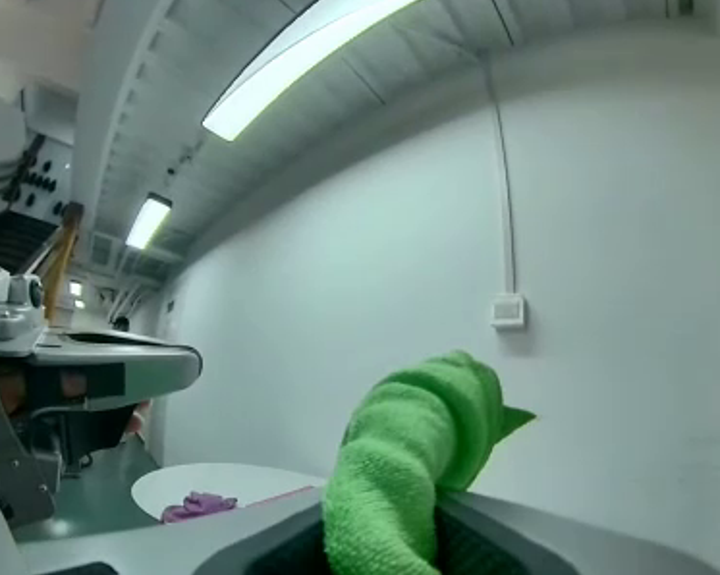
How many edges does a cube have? A cube has twelve edges.
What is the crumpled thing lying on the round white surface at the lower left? It looks like a crumpled purple cloth.
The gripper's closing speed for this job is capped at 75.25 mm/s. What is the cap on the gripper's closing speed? The closing speed is capped at 75.25 mm/s.
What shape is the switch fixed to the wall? The switch on the wall is roughly square.
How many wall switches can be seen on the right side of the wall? Just one.
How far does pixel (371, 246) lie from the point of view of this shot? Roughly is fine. 115 cm
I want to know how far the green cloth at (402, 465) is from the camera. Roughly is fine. 8 cm
